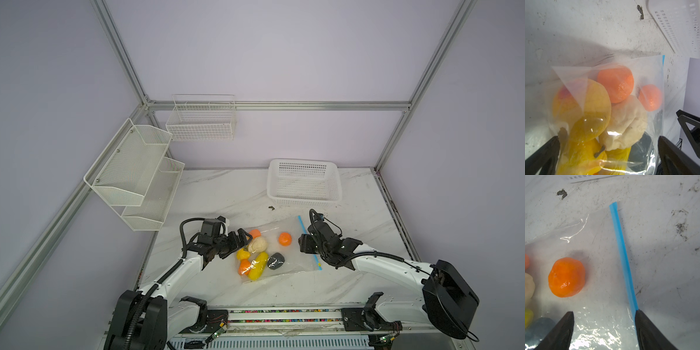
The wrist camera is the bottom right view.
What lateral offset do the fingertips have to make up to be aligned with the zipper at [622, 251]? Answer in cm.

right by 3.5

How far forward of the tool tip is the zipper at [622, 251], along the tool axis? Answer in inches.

3.7

